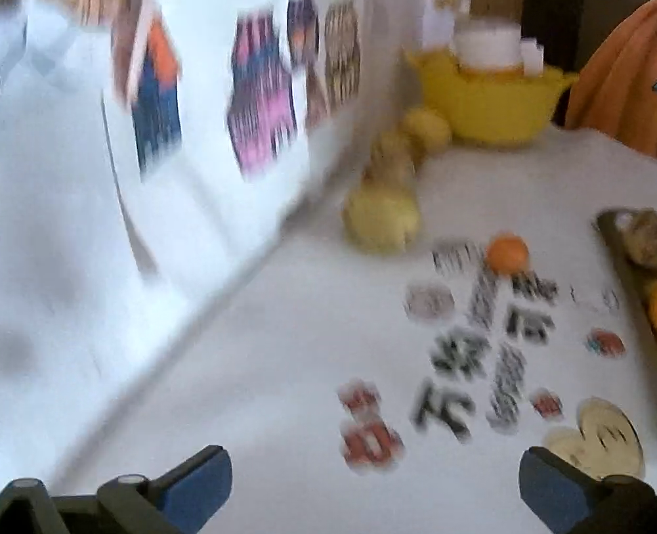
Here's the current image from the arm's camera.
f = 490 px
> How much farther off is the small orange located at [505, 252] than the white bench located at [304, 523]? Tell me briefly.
Close to 144mm.
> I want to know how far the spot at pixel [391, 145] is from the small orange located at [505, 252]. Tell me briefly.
About 182mm, straight-line.
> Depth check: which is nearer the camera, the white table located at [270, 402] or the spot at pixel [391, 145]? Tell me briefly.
Closer: the white table located at [270, 402]
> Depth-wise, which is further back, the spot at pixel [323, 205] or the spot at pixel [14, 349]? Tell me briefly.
Farther: the spot at pixel [323, 205]
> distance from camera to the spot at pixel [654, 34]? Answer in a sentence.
I'd say 667mm.
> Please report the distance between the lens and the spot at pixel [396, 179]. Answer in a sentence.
It's about 436mm away.
